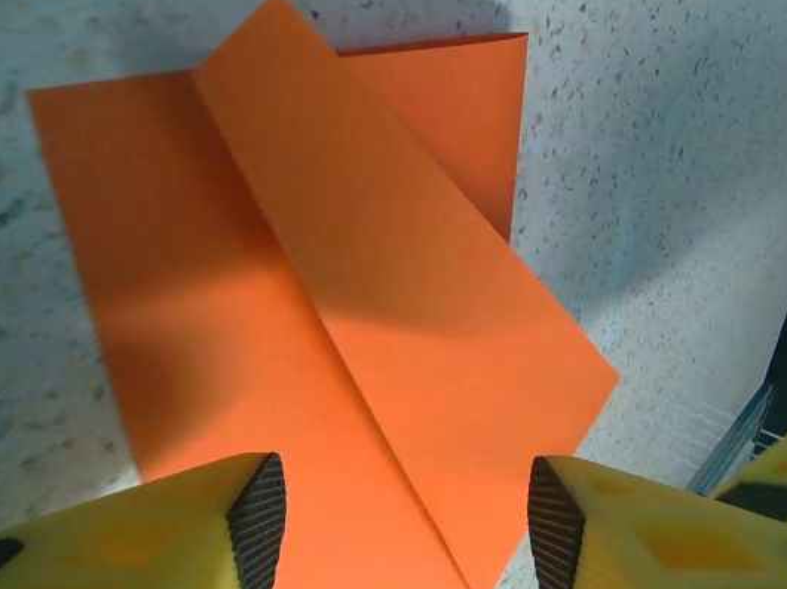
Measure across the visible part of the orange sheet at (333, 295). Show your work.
True size ~ 6.7 cm
Edge pixels: (128, 436), (469, 203)
Apparent size = sqrt((469 - 128)**2 + (436 - 203)**2) = 413 px
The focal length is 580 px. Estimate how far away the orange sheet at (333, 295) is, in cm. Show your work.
Depth = focal length * true size / apparent size = 580 * 6.7 / 413 = 9.4 cm
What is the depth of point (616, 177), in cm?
19.2
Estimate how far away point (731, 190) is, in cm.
29.5
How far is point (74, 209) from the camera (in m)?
0.076
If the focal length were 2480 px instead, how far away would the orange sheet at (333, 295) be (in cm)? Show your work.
Depth = focal length * true size / apparent size = 2480 * 6.7 / 413 = 40.2 cm
